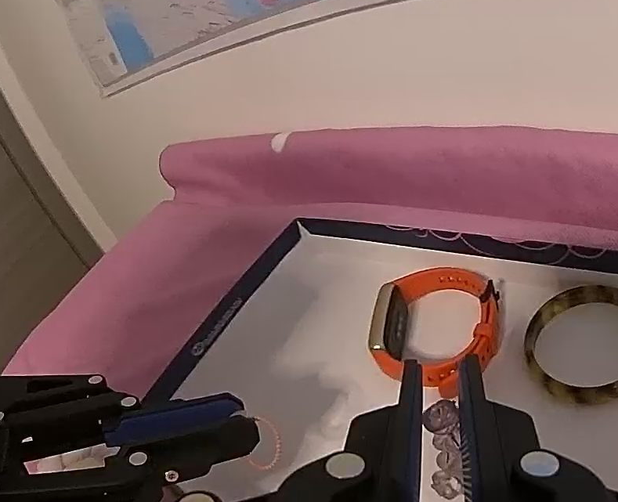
Operator: Along the viewing direction, how far away is the spot at pixel (584, 234)?
Robot: 20.4 cm
Operator: How far from the camera would you say the spot at pixel (236, 164) is?
Robot: 50.2 cm
Operator: Is the spot at pixel (531, 408) out past 13 cm from the camera?
Robot: yes
Operator: The spot at pixel (417, 55) and the spot at pixel (229, 448): distance?
Robot: 25.8 cm
Operator: Which one is more distant from the lens: the spot at pixel (331, 118) or the spot at pixel (417, 55)?
Robot: the spot at pixel (331, 118)
